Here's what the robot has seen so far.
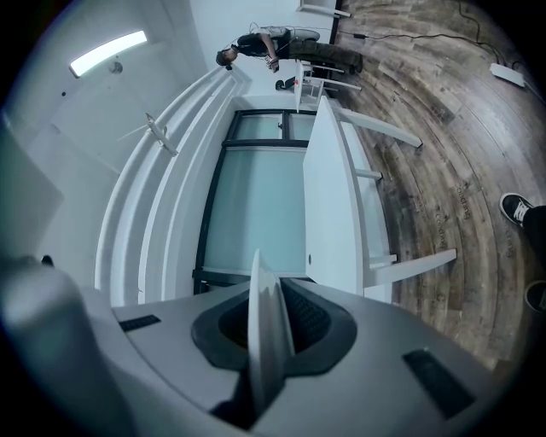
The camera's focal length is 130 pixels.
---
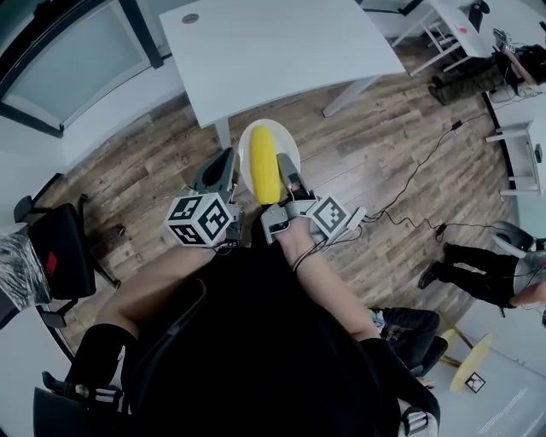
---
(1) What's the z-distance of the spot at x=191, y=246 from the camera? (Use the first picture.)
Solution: 0.96 meters from the camera.
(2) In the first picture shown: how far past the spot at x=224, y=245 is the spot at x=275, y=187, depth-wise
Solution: Roughly 0.19 meters.
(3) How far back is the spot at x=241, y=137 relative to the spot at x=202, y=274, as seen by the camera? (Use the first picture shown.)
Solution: Approximately 0.63 meters.
